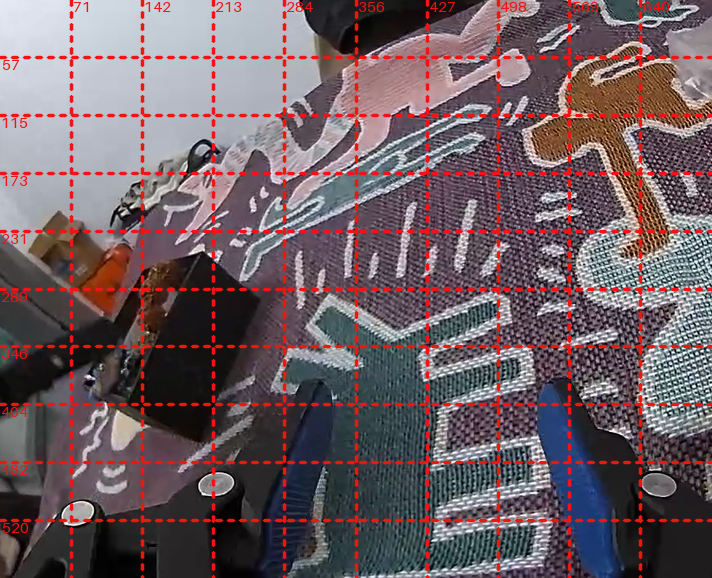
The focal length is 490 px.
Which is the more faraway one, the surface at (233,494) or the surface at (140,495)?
The surface at (140,495) is farther.
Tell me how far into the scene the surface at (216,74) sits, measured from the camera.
Roughly 172.5 cm.
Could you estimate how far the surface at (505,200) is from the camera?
I'd say 26.8 cm.
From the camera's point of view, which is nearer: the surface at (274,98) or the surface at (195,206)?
Going with the surface at (195,206).
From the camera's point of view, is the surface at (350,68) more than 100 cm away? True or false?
False
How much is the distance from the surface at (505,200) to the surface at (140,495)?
I get 32.4 cm.
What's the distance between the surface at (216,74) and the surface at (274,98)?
Straight line: 25.7 cm.
